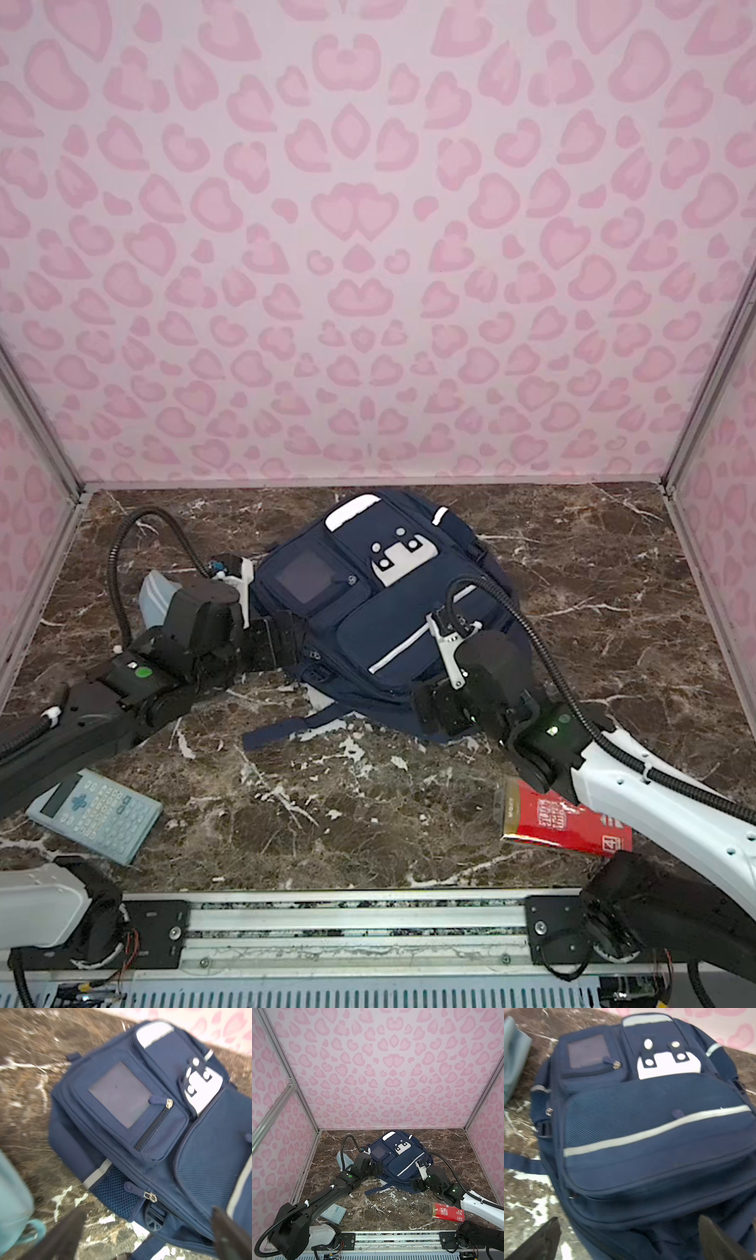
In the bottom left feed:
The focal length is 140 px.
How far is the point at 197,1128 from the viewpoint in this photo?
218 mm

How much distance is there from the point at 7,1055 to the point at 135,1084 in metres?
0.224

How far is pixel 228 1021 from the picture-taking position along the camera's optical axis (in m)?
0.411

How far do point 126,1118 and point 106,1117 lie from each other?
2.7 cm

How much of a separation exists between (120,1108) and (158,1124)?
0.200 feet

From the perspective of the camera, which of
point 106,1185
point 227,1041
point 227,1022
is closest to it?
point 106,1185

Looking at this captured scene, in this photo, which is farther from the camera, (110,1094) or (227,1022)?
(227,1022)

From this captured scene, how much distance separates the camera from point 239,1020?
1.345 feet

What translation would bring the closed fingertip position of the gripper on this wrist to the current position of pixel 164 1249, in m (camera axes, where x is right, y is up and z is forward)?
(0.049, -0.121, 0.123)

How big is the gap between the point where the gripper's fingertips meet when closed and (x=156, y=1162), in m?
0.101

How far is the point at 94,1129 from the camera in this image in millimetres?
196

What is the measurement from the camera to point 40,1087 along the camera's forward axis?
26.2 cm

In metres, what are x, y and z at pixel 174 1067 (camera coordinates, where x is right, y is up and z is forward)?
(0.091, 0.117, 0.252)

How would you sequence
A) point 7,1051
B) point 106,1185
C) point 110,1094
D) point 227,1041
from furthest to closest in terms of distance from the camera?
point 227,1041, point 7,1051, point 110,1094, point 106,1185

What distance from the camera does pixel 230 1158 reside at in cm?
21.0

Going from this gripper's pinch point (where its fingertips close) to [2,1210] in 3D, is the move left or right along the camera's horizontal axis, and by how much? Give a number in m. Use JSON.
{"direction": "left", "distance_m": 0.125}

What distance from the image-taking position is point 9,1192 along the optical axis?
0.156 metres

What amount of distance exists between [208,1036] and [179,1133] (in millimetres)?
453

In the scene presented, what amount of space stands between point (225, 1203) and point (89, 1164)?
0.651ft

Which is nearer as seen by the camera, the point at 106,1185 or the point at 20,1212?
the point at 20,1212

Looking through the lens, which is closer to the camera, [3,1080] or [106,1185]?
[106,1185]

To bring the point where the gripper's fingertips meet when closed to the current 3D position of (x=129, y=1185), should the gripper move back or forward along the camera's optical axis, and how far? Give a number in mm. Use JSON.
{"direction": "forward", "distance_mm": 98}

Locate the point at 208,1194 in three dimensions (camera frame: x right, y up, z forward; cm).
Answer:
(11.8, -8.1, 18.6)

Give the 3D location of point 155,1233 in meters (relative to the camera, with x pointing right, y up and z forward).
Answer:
(0.039, -0.121, 0.180)

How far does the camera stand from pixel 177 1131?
0.214 metres

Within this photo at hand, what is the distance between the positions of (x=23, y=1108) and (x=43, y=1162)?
8.7 cm

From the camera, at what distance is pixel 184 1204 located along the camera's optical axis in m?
0.183
